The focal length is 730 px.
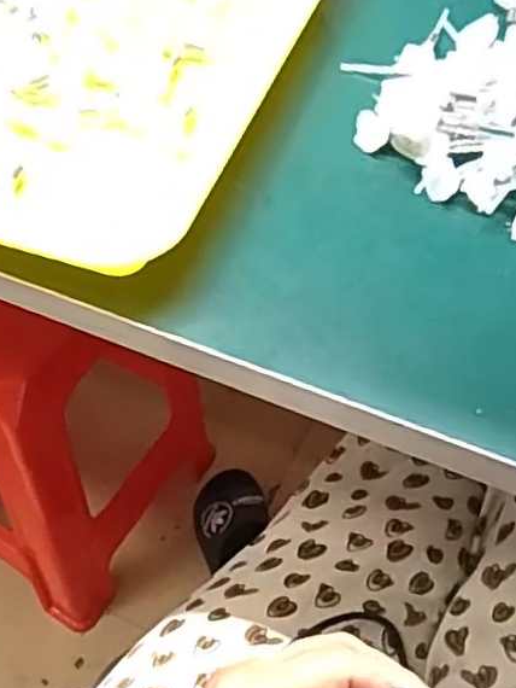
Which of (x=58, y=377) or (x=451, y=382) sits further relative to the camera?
(x=58, y=377)

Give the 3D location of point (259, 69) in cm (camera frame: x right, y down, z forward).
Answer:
(-0.2, -14.8, 45.1)

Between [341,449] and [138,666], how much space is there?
0.275m

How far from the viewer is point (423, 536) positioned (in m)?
0.520

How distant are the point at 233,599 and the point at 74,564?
449mm

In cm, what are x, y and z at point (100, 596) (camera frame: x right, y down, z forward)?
(-20.9, 33.8, 92.9)

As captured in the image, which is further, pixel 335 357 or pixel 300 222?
pixel 300 222

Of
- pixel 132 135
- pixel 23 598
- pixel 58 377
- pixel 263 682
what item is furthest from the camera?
pixel 23 598

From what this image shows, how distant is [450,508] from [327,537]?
0.092 metres

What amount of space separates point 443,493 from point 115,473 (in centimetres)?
50.6

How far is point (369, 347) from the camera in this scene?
0.347 m

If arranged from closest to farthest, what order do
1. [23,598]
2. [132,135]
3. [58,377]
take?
1. [132,135]
2. [58,377]
3. [23,598]

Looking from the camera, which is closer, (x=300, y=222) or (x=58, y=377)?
(x=300, y=222)

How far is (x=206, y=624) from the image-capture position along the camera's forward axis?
1.488ft

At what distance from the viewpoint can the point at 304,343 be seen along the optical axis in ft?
1.128

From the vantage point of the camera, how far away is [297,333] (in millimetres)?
347

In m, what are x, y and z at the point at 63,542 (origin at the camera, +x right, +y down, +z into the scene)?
(-0.228, 0.233, 0.821)

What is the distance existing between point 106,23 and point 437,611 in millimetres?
430

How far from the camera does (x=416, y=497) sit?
53.7cm

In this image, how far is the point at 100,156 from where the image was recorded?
0.415m

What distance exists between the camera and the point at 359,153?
0.428 m

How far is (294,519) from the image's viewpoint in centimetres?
54.4

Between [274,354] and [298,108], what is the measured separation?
0.172m
